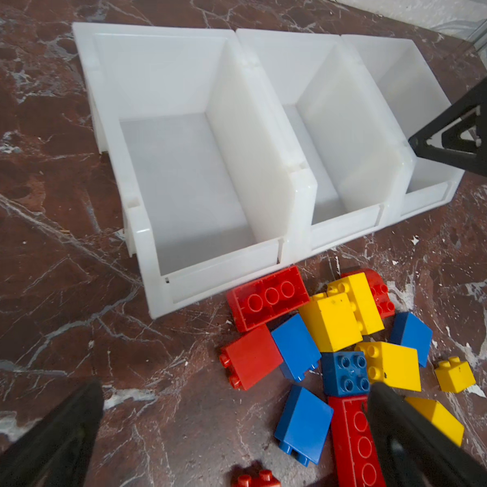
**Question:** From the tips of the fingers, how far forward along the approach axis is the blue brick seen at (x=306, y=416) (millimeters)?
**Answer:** About 69 millimeters.

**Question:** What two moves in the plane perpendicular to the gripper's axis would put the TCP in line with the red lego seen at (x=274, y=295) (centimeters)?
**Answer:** The gripper should go 3.6 centimeters right and 5.1 centimeters down.

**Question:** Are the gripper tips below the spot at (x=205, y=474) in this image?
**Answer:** No.

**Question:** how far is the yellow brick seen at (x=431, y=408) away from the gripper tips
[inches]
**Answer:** That's about 9.2 inches.

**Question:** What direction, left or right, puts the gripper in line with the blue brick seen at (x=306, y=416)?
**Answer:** Right, no doubt.

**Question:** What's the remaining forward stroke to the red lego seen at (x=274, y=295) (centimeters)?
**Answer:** 12.3 centimeters forward.

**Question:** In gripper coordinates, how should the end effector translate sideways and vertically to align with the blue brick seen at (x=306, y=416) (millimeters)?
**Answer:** Go 57 millimeters right and 118 millimeters down.

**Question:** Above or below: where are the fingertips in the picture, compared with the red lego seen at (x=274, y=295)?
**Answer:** In the picture, the fingertips are below the red lego seen at (x=274, y=295).

